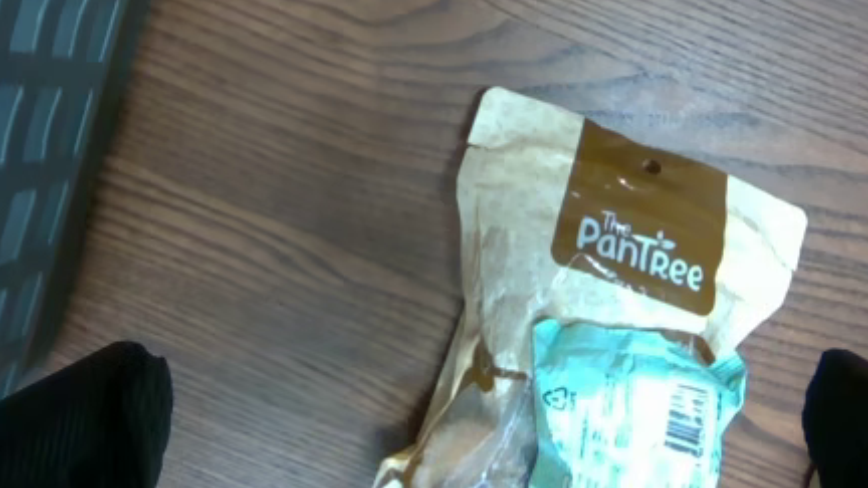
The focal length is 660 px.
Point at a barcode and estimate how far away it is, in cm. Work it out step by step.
Location: (688, 404)
Edge pixels: (682, 453), (690, 387)
Apparent span = √((690 - 682)² + (453 - 387)²) = 66 px
Physical span ≈ 2.3 cm
Depth = focal length × physical span / apparent span = 660 × 2.3 / 66 = 23.0 cm
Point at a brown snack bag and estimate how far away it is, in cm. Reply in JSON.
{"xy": [621, 237], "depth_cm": 25.7}
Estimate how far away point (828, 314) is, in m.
0.29
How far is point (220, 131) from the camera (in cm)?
29.0
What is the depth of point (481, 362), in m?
0.26
